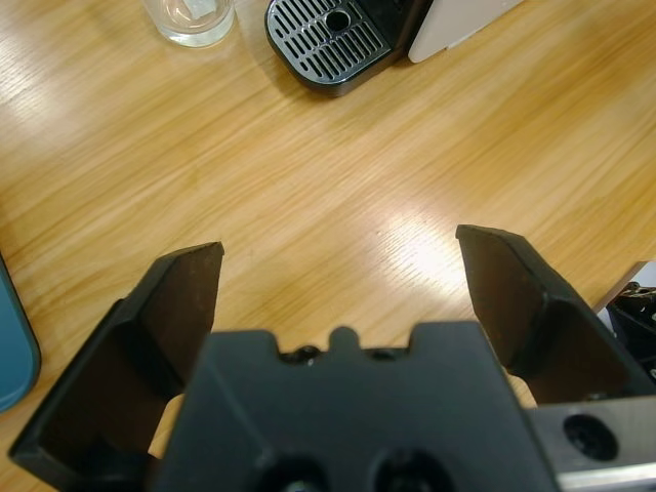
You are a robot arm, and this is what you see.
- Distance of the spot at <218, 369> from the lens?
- Roughly 51mm from the viewpoint.
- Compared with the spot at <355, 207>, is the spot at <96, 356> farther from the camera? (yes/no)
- No
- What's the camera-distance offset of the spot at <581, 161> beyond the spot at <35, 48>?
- It's 61mm deeper.
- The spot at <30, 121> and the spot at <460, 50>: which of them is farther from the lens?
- The spot at <460, 50>, I'd say.
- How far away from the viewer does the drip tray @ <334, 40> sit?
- I'd estimate 231mm.
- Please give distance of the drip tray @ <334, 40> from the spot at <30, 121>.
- That's roughly 238mm.
